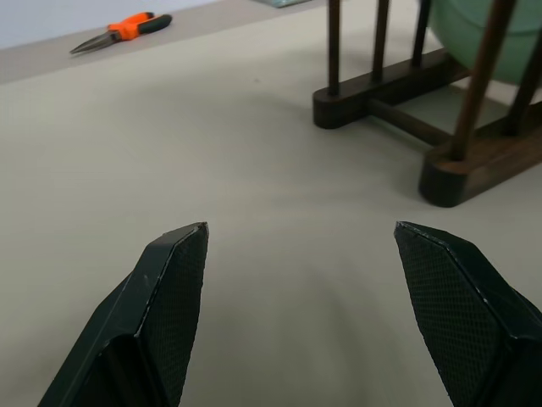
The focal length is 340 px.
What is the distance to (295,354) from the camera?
0.110 metres

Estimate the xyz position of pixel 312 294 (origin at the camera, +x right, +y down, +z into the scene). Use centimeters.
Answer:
(1.5, 3.4, 12.5)

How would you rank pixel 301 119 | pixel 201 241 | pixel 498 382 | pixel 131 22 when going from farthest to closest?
1. pixel 131 22
2. pixel 301 119
3. pixel 201 241
4. pixel 498 382

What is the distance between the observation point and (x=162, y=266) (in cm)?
7.0

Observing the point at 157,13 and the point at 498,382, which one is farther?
the point at 157,13

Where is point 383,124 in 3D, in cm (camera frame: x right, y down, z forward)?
(7.6, -5.5, 22.7)

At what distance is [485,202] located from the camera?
0.161 metres

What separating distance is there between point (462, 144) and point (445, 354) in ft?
0.341

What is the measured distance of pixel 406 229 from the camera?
97 mm

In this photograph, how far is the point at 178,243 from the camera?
0.080 meters

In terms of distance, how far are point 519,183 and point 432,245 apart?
0.408 ft

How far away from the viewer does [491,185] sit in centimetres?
16.2

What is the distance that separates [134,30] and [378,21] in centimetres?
38.3

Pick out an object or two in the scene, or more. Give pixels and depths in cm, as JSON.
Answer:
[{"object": "rack", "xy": [398, 92], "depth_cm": 23.4}]

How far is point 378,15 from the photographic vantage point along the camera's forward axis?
0.205 meters

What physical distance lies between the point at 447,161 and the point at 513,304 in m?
0.104

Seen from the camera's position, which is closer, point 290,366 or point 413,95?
point 290,366

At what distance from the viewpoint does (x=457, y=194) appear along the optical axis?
152 mm
